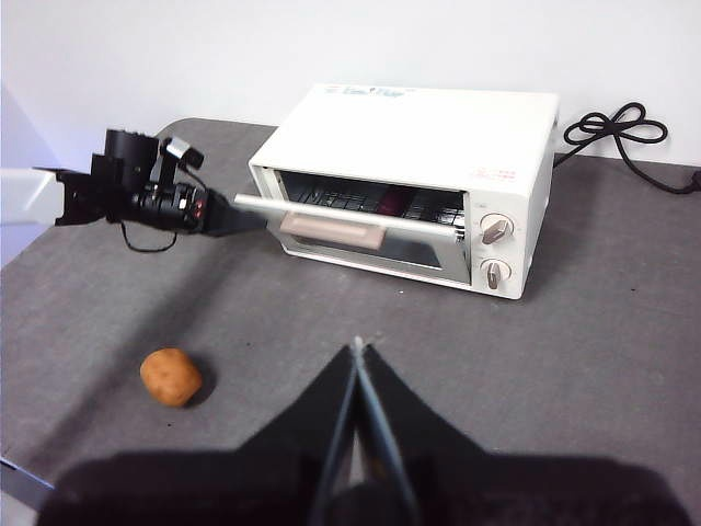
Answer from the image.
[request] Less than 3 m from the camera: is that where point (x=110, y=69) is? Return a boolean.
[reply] true
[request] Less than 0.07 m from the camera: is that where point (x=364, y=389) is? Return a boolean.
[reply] false
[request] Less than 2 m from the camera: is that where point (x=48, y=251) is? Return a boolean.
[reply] true
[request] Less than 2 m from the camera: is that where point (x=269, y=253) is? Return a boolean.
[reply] true
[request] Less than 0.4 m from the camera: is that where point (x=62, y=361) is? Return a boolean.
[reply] false
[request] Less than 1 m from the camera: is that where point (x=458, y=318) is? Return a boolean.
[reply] true
